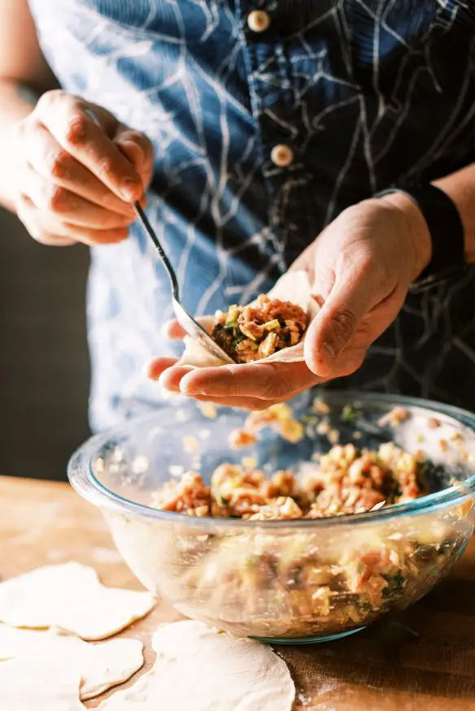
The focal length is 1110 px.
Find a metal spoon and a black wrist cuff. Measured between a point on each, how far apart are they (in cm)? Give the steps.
Metal spoon: pixel (177, 304), depth ≈ 56.2 cm
Black wrist cuff: pixel (438, 232), depth ≈ 61.0 cm
Difference across the image ≈ 14.7 cm
Depth difference = 61.0 - 56.2 = 4.8 cm
Distance = √(difference across the image² + depth difference²) = √(14.7² + 4.8²) = 15.5 cm
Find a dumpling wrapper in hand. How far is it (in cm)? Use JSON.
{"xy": [281, 292], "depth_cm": 61.5}
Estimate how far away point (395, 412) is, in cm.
63.6
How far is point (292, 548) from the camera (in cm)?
49.1
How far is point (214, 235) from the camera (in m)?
0.701
